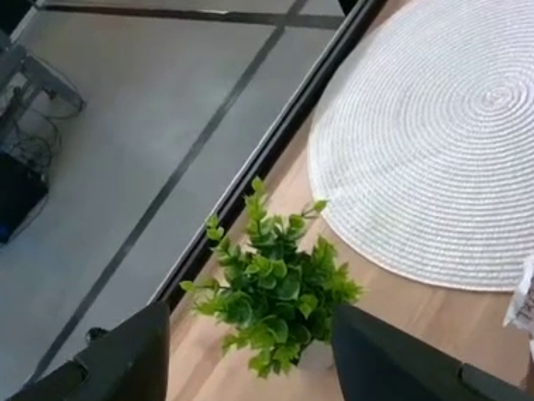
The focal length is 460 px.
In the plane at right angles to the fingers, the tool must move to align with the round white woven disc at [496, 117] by 23.8 cm right and 2.6 cm up.
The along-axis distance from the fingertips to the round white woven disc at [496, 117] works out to 32.4 cm.
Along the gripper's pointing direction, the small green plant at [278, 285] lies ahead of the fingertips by 17.8 cm.
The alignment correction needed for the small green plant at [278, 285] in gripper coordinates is 2.9 cm right and 7.1 cm down.
